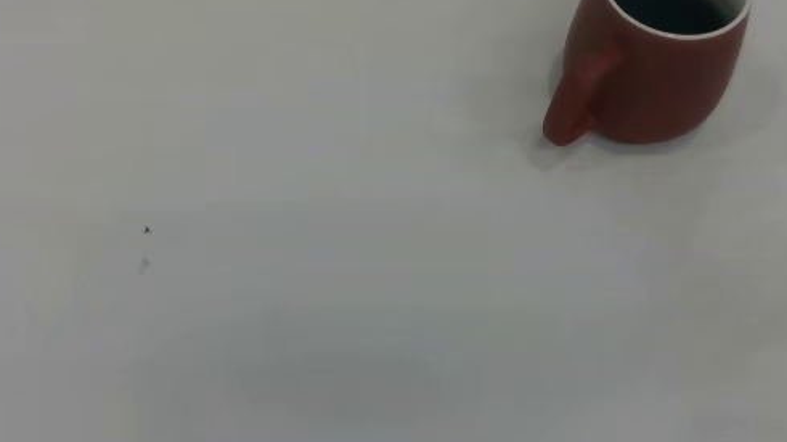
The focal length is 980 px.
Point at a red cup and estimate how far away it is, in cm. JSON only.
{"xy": [652, 45], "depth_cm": 48.3}
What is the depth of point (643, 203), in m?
0.556
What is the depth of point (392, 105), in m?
0.583
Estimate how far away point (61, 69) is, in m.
0.588
